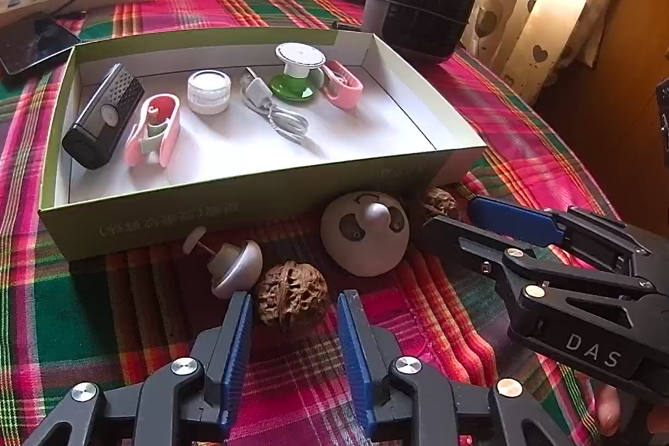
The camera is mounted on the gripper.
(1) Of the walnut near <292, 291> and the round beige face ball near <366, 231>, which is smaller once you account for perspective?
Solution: the walnut
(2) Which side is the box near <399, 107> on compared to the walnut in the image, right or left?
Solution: right
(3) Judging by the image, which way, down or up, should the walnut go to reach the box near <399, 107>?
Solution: up
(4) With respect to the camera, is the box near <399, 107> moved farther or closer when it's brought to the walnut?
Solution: closer
